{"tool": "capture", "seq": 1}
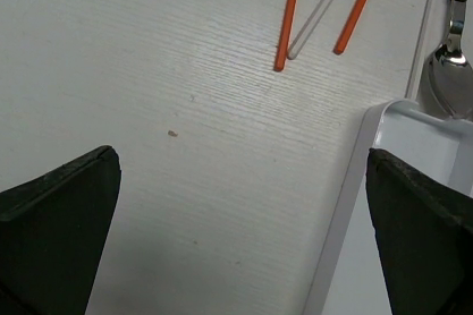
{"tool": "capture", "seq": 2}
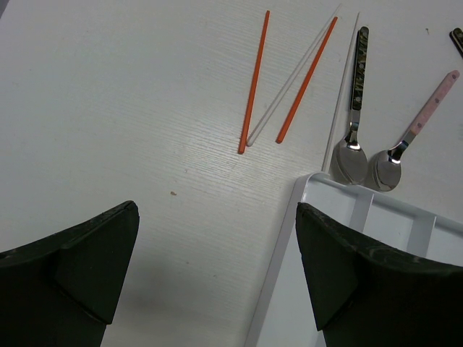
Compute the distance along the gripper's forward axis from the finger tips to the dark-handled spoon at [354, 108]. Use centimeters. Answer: 21 centimeters.
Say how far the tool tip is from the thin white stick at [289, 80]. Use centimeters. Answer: 26 centimeters.
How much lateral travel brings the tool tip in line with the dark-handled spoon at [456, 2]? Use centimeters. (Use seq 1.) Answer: Right 16 centimeters.
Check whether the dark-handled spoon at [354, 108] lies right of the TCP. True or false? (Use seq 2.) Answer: True.
